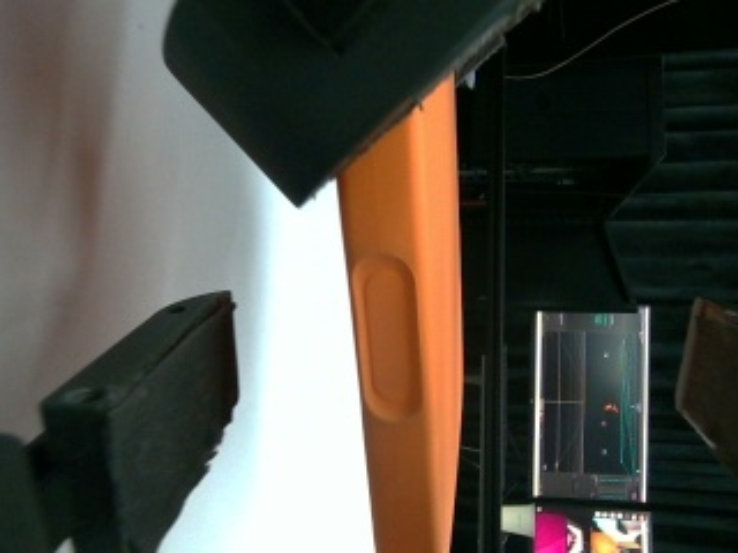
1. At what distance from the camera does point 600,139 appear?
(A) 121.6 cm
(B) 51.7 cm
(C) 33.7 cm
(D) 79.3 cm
(A)
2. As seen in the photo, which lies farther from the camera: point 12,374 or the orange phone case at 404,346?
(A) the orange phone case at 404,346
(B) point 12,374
(B)
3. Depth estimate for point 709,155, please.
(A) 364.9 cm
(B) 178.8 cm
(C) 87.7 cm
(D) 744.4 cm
(B)
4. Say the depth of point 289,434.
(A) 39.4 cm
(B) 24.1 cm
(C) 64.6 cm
(B)
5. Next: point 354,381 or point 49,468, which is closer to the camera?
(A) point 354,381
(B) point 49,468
(B)
